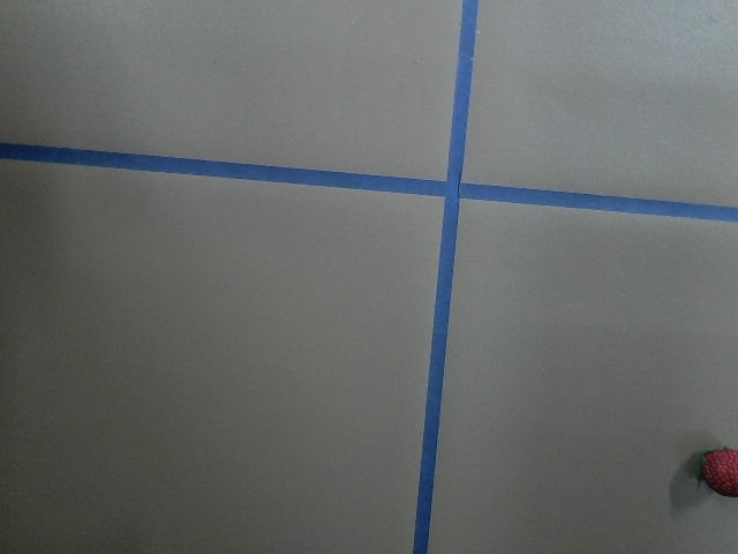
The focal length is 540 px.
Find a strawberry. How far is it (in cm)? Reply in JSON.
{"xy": [718, 470], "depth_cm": 34.5}
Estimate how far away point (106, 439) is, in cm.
35.5
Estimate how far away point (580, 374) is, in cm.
36.1
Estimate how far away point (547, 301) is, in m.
0.357
